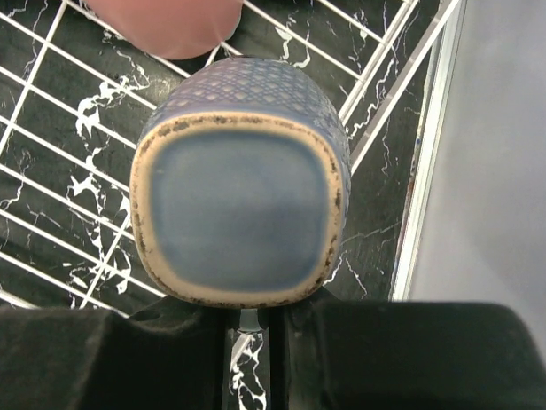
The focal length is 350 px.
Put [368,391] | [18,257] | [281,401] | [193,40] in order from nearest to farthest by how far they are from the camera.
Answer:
[368,391], [281,401], [193,40], [18,257]

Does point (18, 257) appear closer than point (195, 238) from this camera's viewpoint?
No

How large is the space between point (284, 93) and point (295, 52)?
18.5 cm

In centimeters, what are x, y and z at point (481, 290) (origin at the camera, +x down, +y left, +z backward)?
(6.0, -14.6, -24.0)

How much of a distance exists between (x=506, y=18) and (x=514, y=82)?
0.05 m

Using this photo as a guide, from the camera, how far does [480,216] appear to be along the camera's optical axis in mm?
248

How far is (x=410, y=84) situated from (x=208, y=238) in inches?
9.36

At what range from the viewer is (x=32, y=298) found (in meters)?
0.27

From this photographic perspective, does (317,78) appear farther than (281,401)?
Yes

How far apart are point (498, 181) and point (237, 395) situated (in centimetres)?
26.9

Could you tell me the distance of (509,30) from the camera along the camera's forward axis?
0.24m

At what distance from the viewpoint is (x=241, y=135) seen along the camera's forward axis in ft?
0.24

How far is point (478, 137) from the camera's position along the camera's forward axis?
256mm

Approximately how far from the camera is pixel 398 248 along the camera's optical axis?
0.948ft

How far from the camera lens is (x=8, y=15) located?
0.23 meters

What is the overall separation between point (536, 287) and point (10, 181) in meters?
0.36

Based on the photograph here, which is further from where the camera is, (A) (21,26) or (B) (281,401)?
(A) (21,26)

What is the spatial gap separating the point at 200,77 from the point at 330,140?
0.04 meters

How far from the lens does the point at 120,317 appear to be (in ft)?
0.11

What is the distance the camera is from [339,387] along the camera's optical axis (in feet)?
0.10

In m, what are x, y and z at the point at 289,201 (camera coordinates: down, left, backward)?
(-0.001, -0.004, -0.078)

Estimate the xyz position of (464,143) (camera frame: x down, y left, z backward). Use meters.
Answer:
(-0.048, -0.148, -0.269)

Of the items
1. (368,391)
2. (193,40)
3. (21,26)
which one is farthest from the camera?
(21,26)
